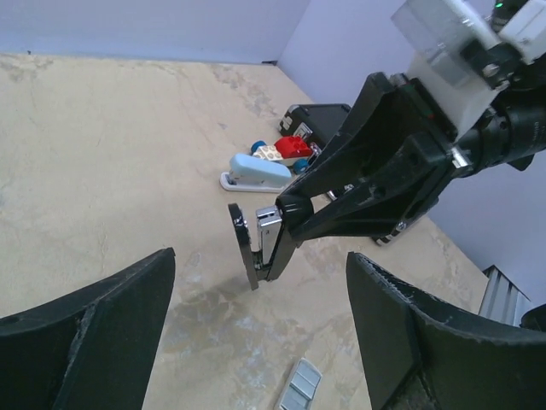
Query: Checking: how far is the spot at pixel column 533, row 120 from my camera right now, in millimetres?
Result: I'd estimate 226 millimetres.
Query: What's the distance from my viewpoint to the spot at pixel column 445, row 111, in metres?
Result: The depth is 0.196 metres.
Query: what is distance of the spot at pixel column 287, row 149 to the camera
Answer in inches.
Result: 21.2 inches from the camera.
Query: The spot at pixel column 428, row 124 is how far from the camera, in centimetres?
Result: Depth: 19.4 centimetres.
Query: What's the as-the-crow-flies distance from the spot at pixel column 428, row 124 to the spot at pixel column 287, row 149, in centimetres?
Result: I'd say 35.4 centimetres.
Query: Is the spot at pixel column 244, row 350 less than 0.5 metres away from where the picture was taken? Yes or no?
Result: Yes.
